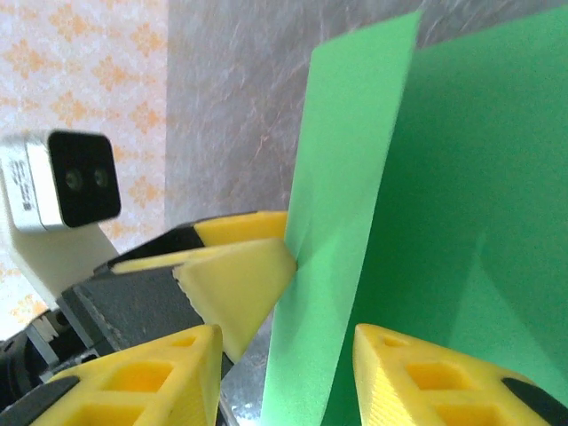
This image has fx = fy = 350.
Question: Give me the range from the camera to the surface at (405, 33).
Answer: 8.7 cm or so.

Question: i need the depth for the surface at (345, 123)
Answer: Roughly 11.2 cm.

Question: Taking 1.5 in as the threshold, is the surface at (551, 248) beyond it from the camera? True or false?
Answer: true

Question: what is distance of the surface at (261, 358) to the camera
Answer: Somewhere near 25.7 cm.

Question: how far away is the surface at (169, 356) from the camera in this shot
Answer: The depth is 7.2 cm.

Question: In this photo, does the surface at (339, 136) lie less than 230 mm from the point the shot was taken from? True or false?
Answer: true

